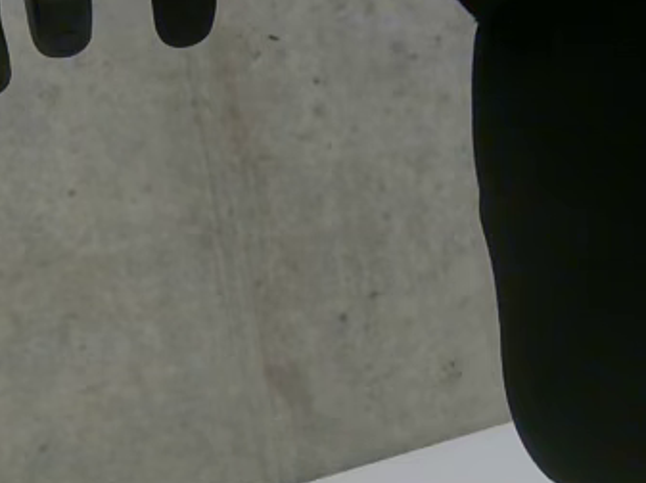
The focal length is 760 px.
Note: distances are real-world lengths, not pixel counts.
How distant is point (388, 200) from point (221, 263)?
18.3cm

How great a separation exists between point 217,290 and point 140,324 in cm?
7.9

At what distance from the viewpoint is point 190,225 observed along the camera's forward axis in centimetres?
68.9

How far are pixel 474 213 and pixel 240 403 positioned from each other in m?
0.313

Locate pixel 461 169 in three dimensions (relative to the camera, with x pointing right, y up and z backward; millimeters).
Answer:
(137, 71, -807)

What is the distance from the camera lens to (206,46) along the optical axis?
27.42 inches

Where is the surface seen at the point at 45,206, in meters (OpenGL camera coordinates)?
(-0.241, 0.032, -0.636)

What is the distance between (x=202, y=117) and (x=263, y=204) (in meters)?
0.097

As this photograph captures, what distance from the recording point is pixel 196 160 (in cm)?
69.2

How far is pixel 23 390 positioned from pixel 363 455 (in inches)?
13.47

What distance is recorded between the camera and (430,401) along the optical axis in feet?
2.593

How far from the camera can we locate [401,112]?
778 millimetres

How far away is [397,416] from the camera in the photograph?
2.542 feet

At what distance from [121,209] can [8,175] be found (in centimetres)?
10.1

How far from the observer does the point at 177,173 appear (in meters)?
0.684

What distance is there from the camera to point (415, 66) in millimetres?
783

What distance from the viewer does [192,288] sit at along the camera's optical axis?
68.9 cm

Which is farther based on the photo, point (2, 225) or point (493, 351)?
point (493, 351)

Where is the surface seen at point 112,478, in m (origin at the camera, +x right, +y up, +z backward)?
(-0.192, -0.217, -0.654)
